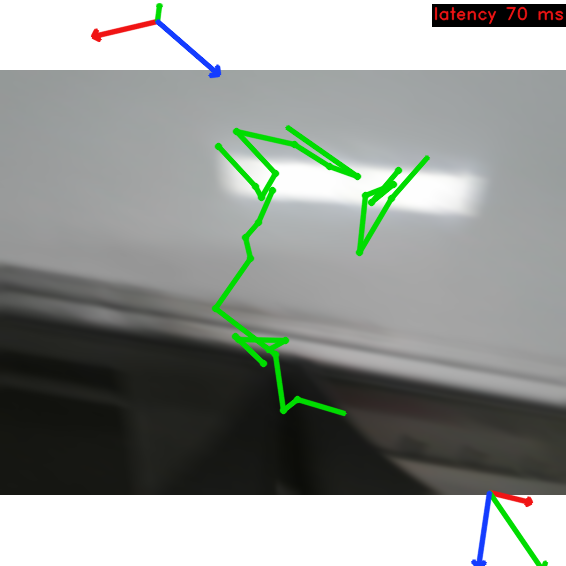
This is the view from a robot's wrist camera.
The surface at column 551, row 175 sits 8 inches from the camera.
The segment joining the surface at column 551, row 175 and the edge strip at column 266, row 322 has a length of 6 inches.
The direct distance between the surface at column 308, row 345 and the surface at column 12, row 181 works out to 6 inches.
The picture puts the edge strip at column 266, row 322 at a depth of 7 inches.
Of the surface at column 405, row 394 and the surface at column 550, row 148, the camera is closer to the surface at column 405, row 394.
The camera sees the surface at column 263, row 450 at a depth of 3 inches.
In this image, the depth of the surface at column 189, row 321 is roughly 7 inches.
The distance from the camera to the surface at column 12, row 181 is 8 inches.
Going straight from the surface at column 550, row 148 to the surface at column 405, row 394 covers 5 inches.
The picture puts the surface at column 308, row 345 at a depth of 7 inches.
